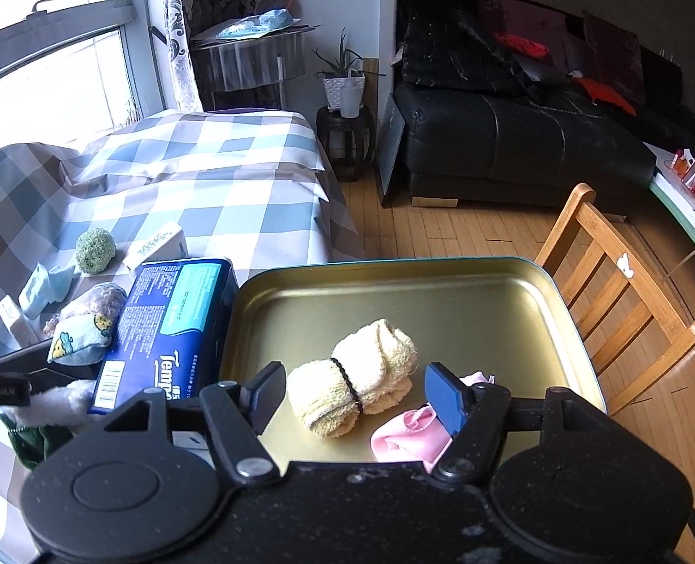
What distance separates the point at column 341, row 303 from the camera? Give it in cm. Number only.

32.6

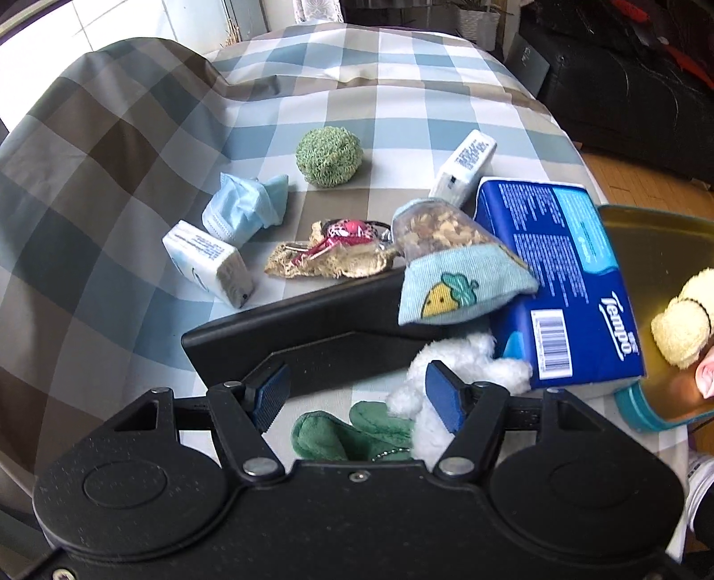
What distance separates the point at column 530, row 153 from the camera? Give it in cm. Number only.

32.1

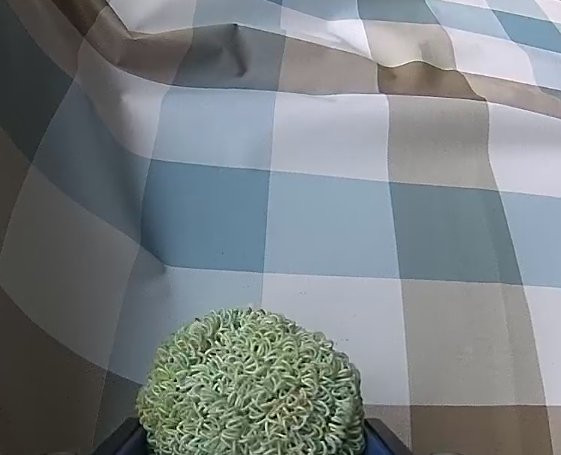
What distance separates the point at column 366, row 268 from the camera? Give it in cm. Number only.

26.0

